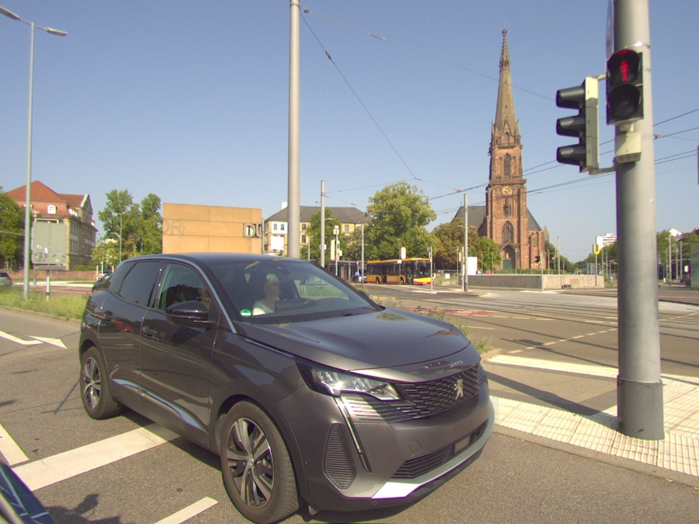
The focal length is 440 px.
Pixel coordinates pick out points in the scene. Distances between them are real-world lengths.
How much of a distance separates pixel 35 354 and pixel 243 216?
1420 inches

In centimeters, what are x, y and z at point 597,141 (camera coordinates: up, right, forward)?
(106, 224, 395)

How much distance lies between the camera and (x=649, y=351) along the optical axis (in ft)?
26.7

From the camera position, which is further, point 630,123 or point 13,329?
point 13,329

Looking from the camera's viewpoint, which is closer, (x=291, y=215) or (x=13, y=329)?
(x=291, y=215)

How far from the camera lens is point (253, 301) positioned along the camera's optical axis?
4827 mm

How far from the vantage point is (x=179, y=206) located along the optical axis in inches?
1606

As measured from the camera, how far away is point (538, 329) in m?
11.6

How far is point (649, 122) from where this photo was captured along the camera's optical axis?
366cm

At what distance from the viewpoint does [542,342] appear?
9611mm

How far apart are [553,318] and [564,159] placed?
1147 cm

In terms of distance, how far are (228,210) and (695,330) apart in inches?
1500

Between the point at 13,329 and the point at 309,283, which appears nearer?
the point at 309,283

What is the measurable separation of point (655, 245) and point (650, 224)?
172 mm

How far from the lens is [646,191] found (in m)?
3.69

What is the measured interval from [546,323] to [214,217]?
35081 mm

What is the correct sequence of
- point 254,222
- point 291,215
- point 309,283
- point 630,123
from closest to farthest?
point 630,123
point 309,283
point 291,215
point 254,222

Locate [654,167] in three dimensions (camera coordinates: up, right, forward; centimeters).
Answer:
(77, 255, 365)

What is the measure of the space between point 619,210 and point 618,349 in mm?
5776

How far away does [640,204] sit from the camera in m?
3.66

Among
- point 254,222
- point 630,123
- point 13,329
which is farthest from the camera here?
point 254,222

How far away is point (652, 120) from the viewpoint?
3.73 metres

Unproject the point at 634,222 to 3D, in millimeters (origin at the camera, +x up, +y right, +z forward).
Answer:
(331, 2427, 3721)
